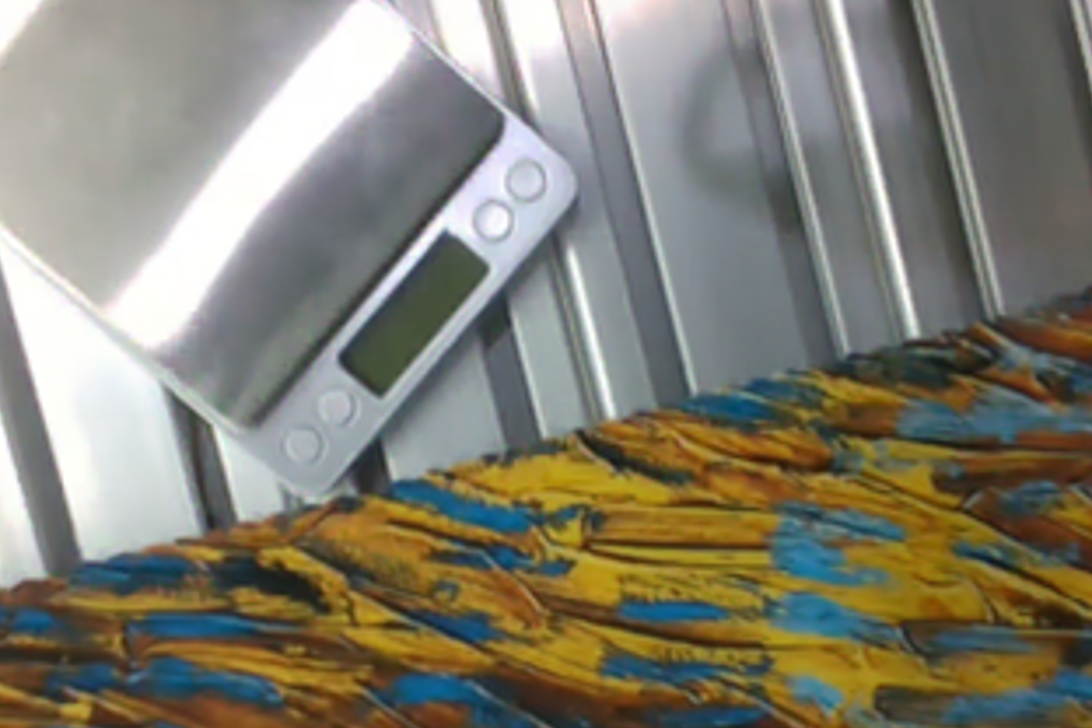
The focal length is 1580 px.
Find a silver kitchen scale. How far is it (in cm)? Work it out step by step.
Position in the image: (225, 148)
Endpoints: (49, 1), (452, 344)
Size in the image = sqrt((452 - 49)^2 + (344 - 1)^2) = 529 px
Real size ≈ 12.3 cm
Distance = focal length * real size / size in the image = 1580 * 12.3 / 529 = 36.7 cm
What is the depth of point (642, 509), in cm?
39.5
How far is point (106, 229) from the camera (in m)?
0.375
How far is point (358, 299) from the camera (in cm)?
37.9
